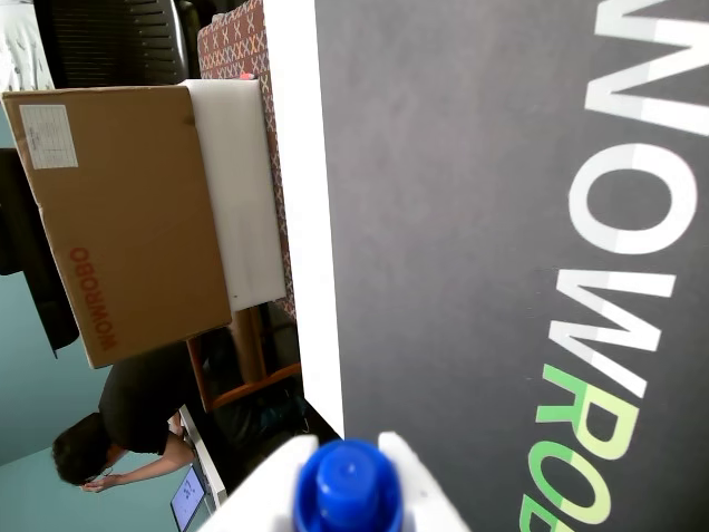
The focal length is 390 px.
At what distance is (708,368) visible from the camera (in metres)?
0.13

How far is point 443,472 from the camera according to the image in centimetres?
26.3

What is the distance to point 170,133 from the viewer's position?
0.58 meters

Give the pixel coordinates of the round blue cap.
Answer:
(348, 486)

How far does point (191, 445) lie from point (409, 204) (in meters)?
2.06

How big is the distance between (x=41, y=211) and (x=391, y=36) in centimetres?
54.1

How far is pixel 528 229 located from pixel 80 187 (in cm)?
58.9

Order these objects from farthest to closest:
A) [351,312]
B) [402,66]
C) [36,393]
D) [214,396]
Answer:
1. [36,393]
2. [214,396]
3. [351,312]
4. [402,66]

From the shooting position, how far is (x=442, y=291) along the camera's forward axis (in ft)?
0.73

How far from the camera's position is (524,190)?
0.547 feet

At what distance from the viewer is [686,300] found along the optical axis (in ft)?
0.42

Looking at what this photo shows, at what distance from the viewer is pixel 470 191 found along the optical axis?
0.620 ft

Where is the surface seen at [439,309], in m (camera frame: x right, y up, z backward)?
(0.050, -0.026, -0.227)

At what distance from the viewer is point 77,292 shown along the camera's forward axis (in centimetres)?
57.2

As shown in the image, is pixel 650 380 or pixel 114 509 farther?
pixel 114 509

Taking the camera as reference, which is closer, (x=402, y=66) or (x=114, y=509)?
(x=402, y=66)

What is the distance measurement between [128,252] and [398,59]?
1.777 feet

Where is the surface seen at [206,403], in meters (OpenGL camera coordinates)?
(-0.594, -0.552, -1.552)
